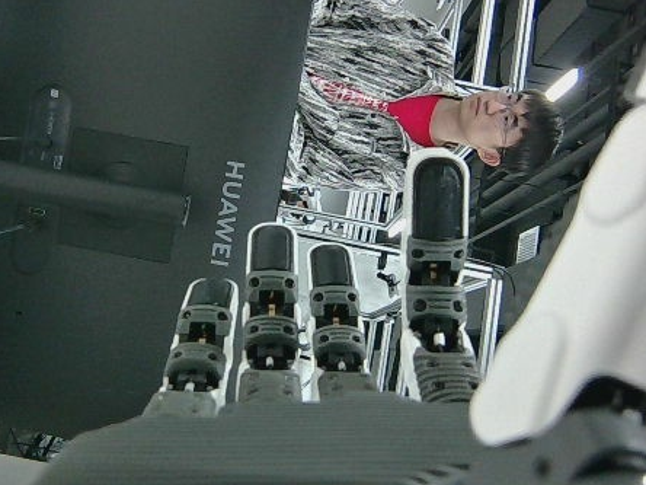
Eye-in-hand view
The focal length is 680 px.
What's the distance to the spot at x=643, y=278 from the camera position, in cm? 9.0 cm
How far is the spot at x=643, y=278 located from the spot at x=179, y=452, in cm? 7.0 cm
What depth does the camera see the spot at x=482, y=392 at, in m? 0.104 m
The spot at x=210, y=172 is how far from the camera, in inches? 26.2 in
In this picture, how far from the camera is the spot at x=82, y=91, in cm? 66.4 cm
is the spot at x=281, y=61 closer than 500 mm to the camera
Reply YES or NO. NO
